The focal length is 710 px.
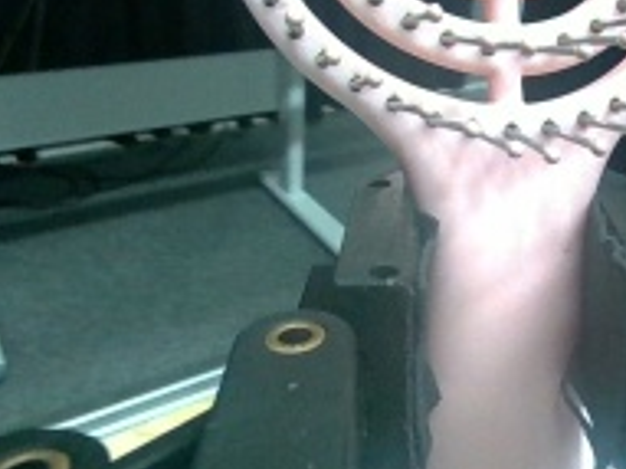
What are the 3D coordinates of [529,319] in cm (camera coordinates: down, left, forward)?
(1.1, -2.7, 8.6)

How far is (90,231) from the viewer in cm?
173.1

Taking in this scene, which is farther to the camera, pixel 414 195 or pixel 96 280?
pixel 96 280

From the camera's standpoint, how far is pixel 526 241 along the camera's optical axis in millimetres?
85

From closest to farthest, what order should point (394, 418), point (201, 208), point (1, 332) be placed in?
point (394, 418)
point (1, 332)
point (201, 208)

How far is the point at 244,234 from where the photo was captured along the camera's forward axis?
5.630 feet

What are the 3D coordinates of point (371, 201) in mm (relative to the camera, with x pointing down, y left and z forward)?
(-4, -8, 94)

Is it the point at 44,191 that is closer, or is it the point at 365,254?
the point at 365,254

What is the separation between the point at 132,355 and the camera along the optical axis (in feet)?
4.47

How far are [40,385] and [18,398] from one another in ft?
0.13

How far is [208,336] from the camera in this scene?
1.41 m

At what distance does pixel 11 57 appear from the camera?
149.8cm

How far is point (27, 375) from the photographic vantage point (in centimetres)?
131.4

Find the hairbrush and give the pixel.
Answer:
(506,8)

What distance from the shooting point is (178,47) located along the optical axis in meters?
1.66

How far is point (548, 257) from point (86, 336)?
4.596 feet

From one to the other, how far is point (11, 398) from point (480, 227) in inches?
51.77

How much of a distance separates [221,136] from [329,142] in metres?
0.32
